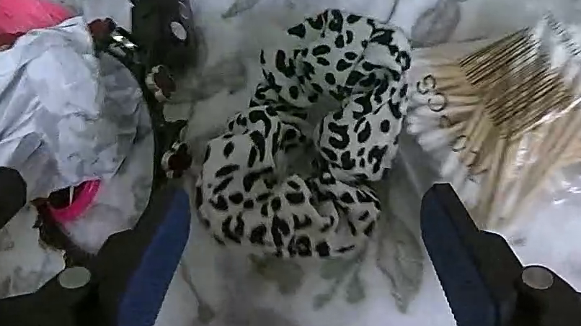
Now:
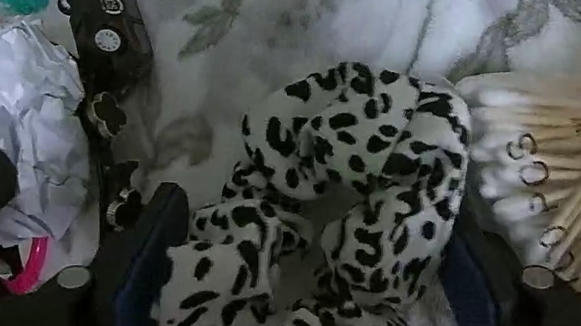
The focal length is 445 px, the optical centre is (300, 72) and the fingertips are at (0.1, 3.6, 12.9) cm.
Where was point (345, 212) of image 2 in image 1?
[326, 113]
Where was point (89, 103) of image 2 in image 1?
[147, 73]
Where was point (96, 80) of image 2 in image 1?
[154, 50]
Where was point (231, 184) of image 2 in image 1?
[255, 98]
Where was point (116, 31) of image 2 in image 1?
[182, 24]
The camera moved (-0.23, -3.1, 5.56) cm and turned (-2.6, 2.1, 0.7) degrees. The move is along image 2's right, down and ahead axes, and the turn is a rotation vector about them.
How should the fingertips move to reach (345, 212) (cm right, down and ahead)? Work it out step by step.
In image 1: (326, 113)
Lens distortion: small
Without the rotation = (326, 113) rotated by (2.6, -2.1, -0.7) degrees = (310, 92)
Shift in y = 92 − 212 = -120 px
Pixels from centre = 92 − 72 = 20 px
Depth = (focal length × move down − pixels from centre × move ahead) / shift = (445 × (-3.1) − 20 × 5.56) / (-120) = (-1379.5 − 111.2) / (-120) = -1490.7 / (-120) = 12.4 cm
Right of the camera ≈ 1.3 cm
Down from the camera ≈ 4.1 cm
Offset = (right, down, depth) − fingertips = (1.3, 4.1, 12.4) − (0.1, 3.6, 12.9) = (1.2, 0.5, -0.5) cm
Is that point where the fingertips would close? yes
